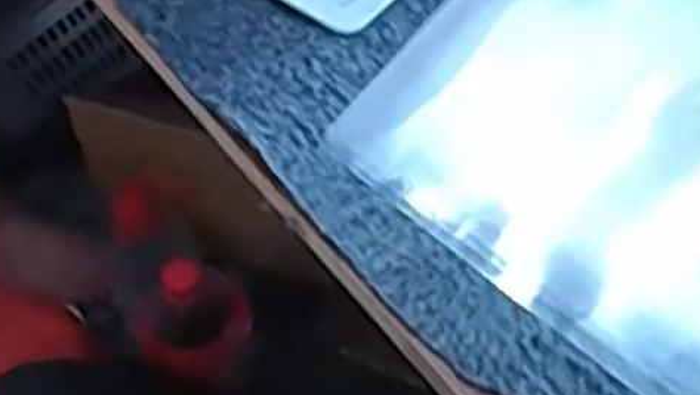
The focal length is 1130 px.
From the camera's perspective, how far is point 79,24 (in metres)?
1.232

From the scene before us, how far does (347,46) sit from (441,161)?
0.079m

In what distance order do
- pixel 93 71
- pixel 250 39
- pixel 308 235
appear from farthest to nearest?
pixel 93 71
pixel 250 39
pixel 308 235

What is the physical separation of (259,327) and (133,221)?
5.80 inches

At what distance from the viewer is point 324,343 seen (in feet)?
3.345

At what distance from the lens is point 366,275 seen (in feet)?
1.470

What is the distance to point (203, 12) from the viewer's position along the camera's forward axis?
0.528 metres

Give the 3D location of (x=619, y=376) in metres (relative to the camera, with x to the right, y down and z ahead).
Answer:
(0.097, 0.064, 0.416)

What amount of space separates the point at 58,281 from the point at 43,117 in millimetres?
189

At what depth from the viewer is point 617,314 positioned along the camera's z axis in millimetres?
476

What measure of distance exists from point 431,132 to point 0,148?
88.6cm

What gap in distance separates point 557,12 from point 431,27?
5.4cm

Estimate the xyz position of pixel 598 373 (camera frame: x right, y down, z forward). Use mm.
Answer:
(89, 64, 416)

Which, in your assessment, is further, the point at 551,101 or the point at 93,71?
the point at 93,71

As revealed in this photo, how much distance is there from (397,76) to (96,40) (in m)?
0.839

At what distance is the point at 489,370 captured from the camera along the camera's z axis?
42.1cm

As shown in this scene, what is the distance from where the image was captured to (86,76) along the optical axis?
1279 millimetres

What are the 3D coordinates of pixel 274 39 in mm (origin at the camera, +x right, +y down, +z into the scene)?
(-35, -73, 520)

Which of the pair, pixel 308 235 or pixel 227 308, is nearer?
pixel 308 235

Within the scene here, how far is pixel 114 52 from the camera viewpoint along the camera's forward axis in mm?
1285

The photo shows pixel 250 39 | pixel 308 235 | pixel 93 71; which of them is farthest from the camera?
pixel 93 71

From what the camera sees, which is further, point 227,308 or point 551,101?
point 227,308

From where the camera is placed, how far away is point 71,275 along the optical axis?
1.227 m
